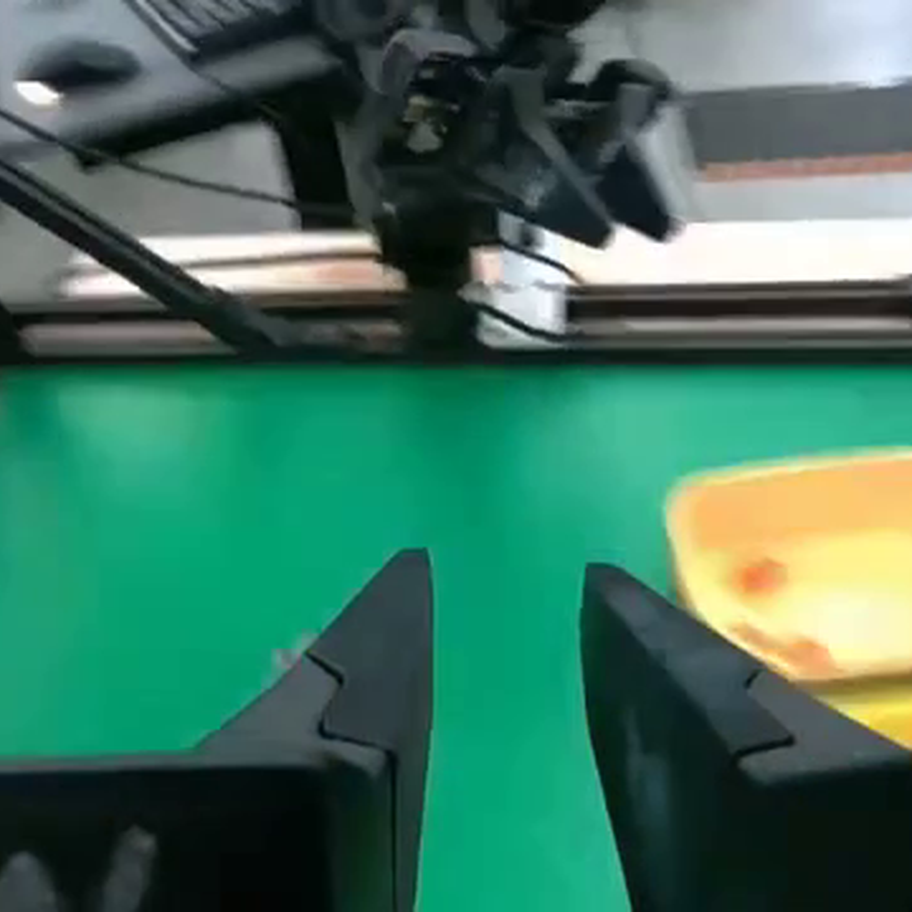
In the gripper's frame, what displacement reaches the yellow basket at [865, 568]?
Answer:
right by 228 millimetres / down by 158 millimetres / forward by 301 millimetres
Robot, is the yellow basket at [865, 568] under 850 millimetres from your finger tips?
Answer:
yes
